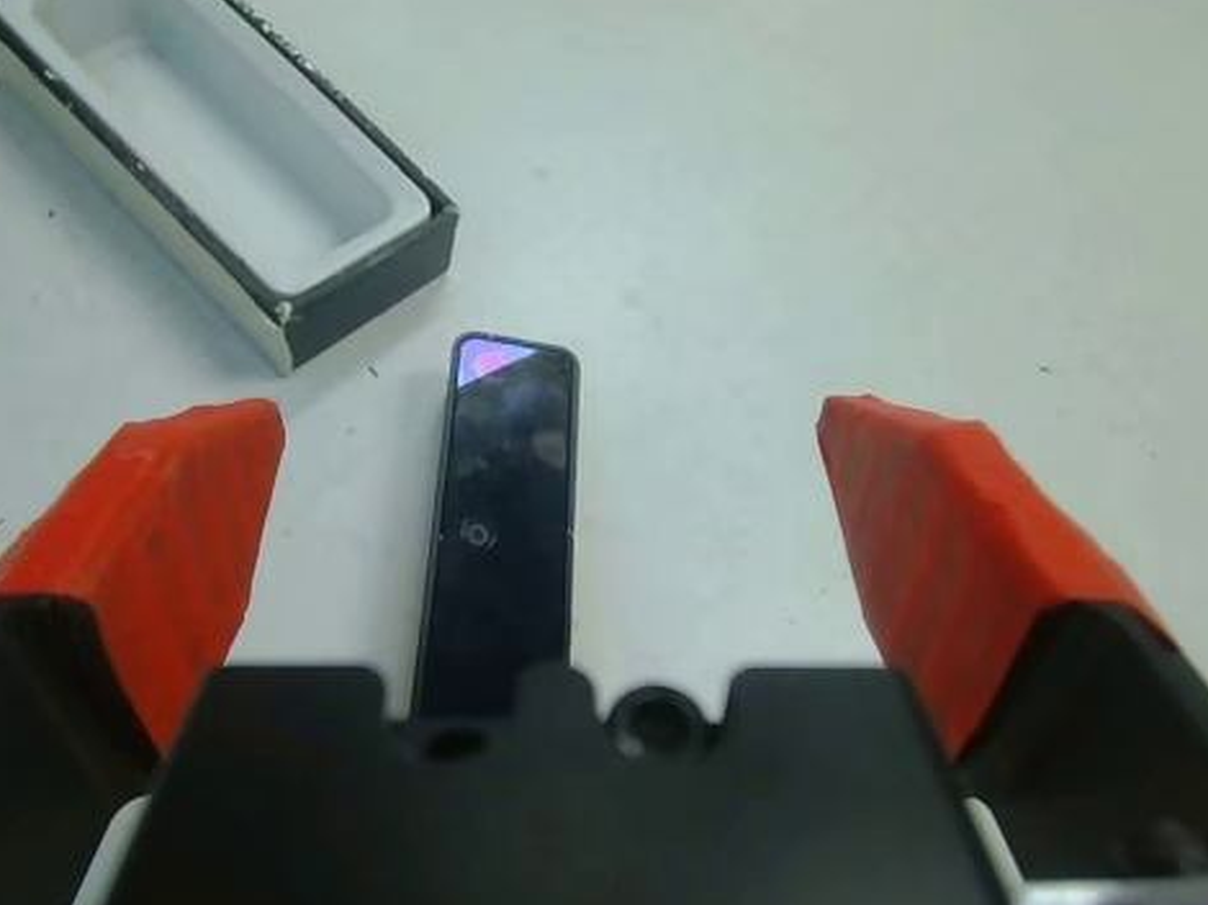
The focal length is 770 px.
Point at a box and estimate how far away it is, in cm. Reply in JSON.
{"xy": [122, 168], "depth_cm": 15.2}
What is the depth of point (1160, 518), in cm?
20.2
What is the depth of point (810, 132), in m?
0.228
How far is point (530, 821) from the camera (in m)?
0.050
